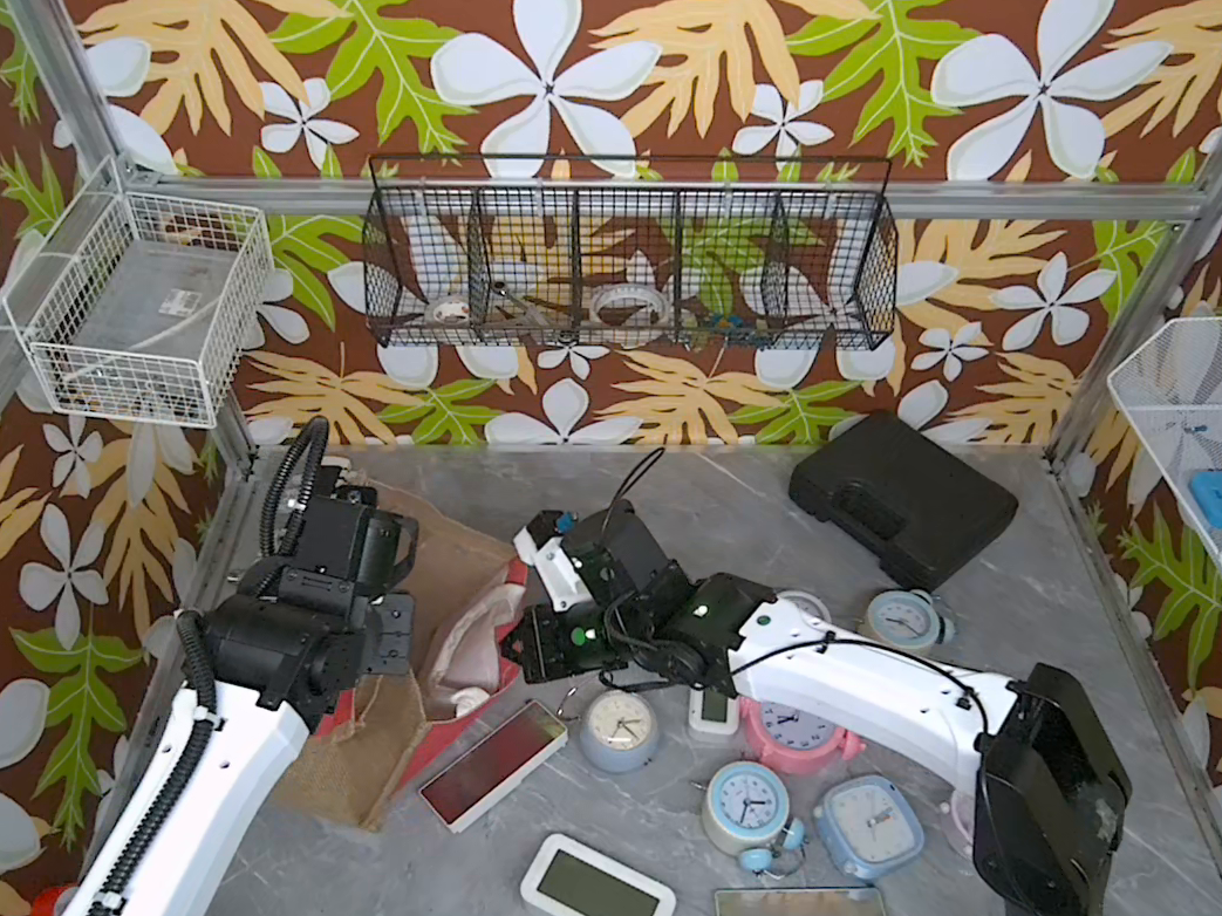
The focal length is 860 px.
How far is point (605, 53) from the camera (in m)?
0.84
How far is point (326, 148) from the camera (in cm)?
92.0
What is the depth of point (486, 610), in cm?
85.6
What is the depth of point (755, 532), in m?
1.15
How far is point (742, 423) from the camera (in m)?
1.24
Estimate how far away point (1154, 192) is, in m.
0.96
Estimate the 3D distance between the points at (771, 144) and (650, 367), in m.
0.33
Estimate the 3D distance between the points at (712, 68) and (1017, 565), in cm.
70.6
